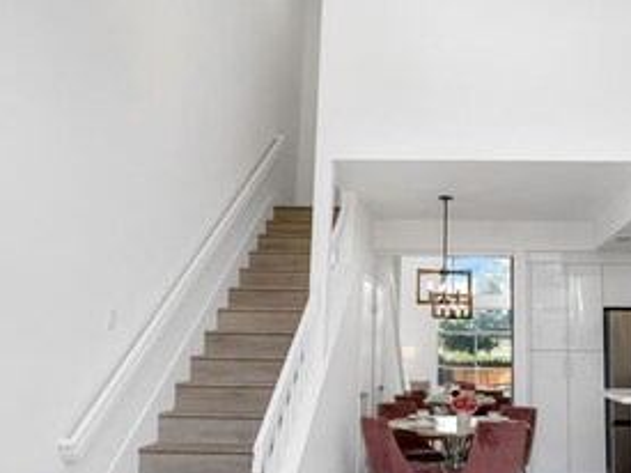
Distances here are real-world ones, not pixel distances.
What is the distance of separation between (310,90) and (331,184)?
12.0 feet

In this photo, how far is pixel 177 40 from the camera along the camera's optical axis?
5.16 metres

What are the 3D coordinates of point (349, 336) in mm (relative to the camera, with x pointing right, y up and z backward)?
(317, -850, -5803)

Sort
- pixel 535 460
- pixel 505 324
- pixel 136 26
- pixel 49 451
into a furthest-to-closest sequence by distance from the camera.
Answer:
pixel 505 324, pixel 535 460, pixel 136 26, pixel 49 451

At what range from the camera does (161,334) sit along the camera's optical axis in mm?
4688

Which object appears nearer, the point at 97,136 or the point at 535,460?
the point at 97,136

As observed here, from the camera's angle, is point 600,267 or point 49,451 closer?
point 49,451

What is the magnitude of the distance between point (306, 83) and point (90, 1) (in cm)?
444

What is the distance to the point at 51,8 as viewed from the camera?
3807mm

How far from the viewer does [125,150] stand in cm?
450

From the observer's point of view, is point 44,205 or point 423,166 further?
point 423,166

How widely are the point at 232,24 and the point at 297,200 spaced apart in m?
2.51

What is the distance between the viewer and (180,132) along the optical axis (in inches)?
205

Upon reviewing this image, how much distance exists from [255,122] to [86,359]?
334 centimetres

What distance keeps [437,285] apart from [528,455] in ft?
6.44

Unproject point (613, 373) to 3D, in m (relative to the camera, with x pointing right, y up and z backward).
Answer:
(3.07, -1.42, -6.53)

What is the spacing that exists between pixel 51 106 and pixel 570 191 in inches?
154

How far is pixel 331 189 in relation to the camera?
4993 millimetres

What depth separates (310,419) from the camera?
4.29 metres

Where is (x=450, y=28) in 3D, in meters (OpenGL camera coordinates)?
(1.00, 1.52, -4.88)

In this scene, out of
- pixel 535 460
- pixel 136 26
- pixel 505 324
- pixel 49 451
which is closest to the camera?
pixel 49 451

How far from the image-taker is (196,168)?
5465mm

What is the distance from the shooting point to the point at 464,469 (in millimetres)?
5048
